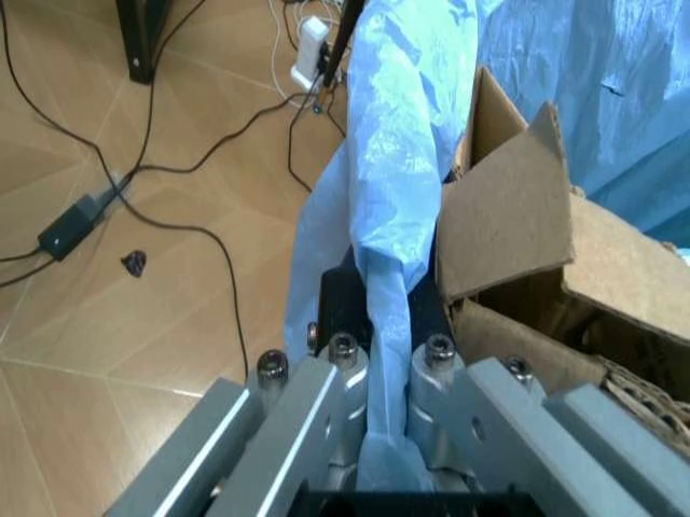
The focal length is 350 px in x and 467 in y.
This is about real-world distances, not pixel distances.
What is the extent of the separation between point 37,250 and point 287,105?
2.460 feet

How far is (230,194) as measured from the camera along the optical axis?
99.2 cm

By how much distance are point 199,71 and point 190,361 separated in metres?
0.724

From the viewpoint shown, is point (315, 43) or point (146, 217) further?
point (315, 43)

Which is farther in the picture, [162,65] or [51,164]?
[162,65]

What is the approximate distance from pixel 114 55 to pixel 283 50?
1.767 feet

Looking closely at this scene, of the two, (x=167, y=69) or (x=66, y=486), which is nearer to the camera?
(x=66, y=486)

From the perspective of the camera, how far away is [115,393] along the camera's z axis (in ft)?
2.407

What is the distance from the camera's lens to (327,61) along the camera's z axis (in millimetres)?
1188

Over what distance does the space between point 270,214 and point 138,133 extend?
407 millimetres

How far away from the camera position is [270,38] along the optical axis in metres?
1.284

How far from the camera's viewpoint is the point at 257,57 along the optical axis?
1.230 metres

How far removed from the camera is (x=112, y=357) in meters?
0.756

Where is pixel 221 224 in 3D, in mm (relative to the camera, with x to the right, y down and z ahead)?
(-337, -76, 950)

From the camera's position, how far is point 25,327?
728mm

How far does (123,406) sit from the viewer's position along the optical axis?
0.729m

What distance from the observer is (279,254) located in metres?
0.970

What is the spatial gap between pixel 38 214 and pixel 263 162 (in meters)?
0.560

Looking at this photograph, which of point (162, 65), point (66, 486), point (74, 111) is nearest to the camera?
point (66, 486)

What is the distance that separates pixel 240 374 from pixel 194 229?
31.8 centimetres

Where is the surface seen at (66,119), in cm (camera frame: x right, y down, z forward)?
(-75.1, -28.8, 92.7)

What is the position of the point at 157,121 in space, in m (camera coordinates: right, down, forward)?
(-0.546, -0.308, 1.010)

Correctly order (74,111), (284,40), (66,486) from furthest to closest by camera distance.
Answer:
1. (284,40)
2. (74,111)
3. (66,486)
